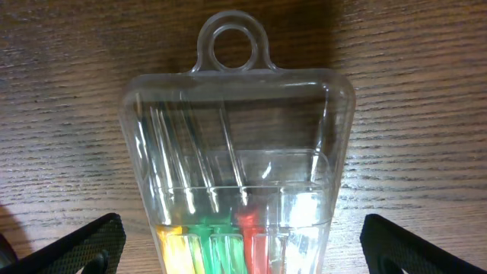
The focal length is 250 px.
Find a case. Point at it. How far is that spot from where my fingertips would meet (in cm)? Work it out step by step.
Where the fingertips would meet: pixel (240, 226), depth: about 9.5 cm
Case: pixel (237, 130), depth: about 9.5 cm
Forward = object depth - fingertip depth = 9.5 - 9.5 = 0.0 cm
Right of the fingertips: about -0.1 cm
Down from the fingertips: about -3.7 cm
Straight-line distance = sqrt(forward^2 + right^2 + down^2) = sqrt(0.0^2 + (-0.1)^2 + (-3.7)^2) = 3.7 cm
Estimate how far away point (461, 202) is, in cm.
11.5
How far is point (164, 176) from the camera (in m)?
0.095
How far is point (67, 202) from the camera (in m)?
0.116
